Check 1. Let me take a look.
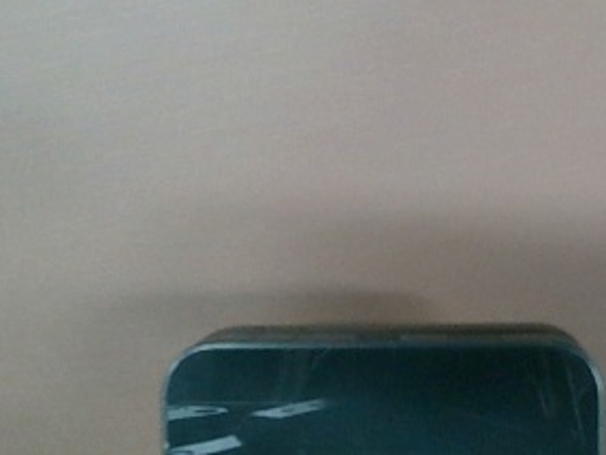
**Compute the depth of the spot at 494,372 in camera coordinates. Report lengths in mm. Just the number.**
139

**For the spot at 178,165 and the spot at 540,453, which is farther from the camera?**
spot at 178,165

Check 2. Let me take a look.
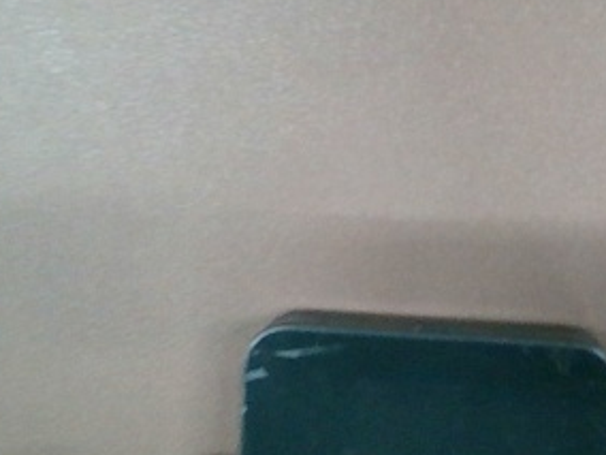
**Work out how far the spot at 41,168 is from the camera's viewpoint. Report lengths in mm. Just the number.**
181

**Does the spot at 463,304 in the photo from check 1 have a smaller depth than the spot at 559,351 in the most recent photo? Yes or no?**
no

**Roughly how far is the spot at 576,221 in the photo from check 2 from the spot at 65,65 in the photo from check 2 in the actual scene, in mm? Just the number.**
110

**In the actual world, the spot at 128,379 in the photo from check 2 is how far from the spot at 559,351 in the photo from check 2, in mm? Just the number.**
89

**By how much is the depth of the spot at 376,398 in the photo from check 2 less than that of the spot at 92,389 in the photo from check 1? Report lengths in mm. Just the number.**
35

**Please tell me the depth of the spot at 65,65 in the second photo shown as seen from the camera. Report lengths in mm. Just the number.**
179

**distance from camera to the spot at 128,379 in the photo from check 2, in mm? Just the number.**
182

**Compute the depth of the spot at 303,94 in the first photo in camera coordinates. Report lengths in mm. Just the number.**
181

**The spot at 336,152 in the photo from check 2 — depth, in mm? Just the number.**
171

